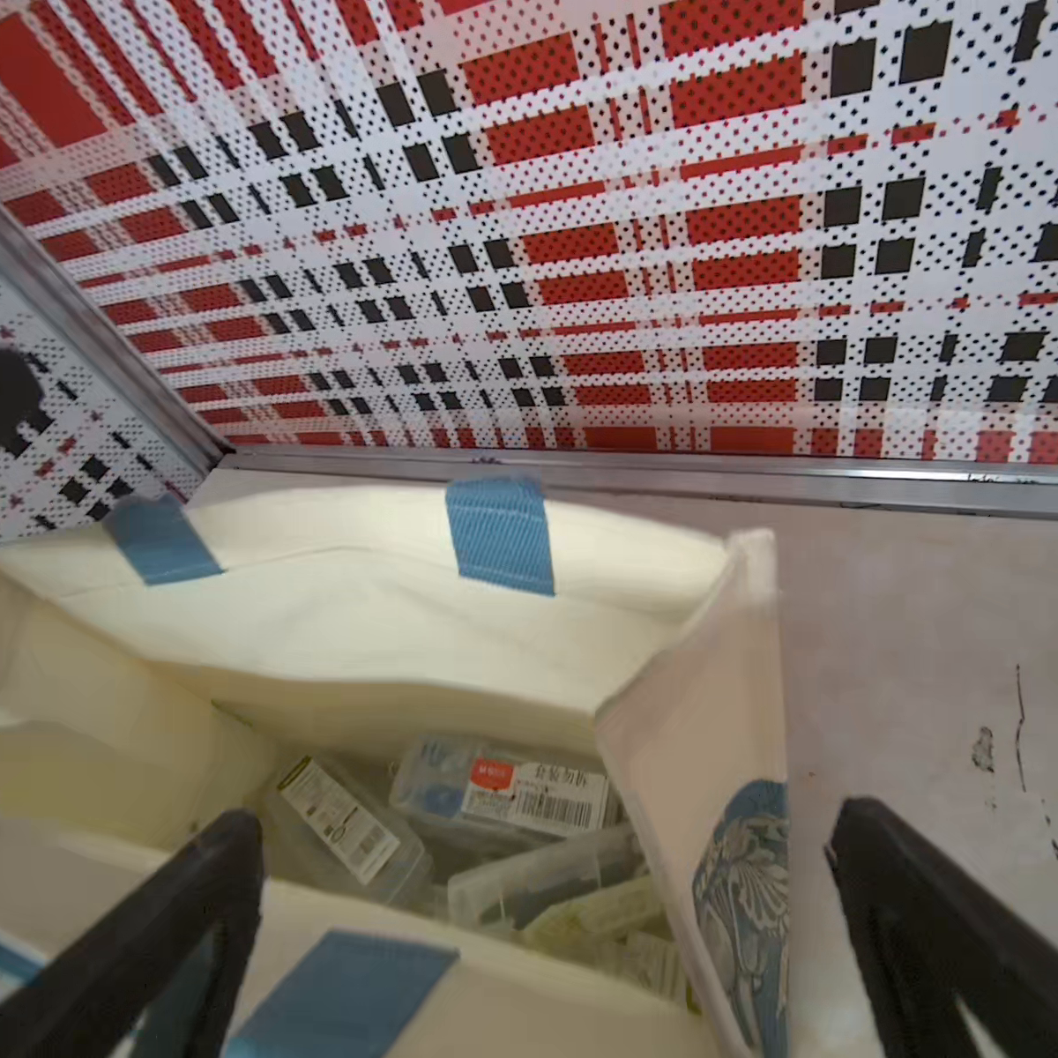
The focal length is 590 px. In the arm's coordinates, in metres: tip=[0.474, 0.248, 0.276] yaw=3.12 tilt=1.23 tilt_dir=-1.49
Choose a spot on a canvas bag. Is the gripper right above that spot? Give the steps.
Canvas bag: pixel (334, 622)
Spot straight below the gripper: (700, 1032)
Offset right in the picture ≈ -0.121 m
Offset up in the picture ≈ 0.118 m
Picture right, in the arm's axes = (cos(yaw), sin(yaw)) = (cos(3.12), sin(3.12)) = (-1.000, 0.022)
Picture up, in the arm's axes = (-sin(yaw), cos(yaw)) = (-0.022, -1.000)
Move = offset right * picture right + offset up * picture up = -0.121 * (-1.000, 0.022) + 0.118 * (-0.022, -1.000) = (0.118, -0.121) m
Target = tip + move = (0.474, 0.248) + (0.118, -0.121) = (0.592, 0.127) m
Length of the move = sqrt(0.118^2 + (-0.121)^2) = 0.169 m
Lined up (within 0.02 m)? 0.169 >= 0.02, so no
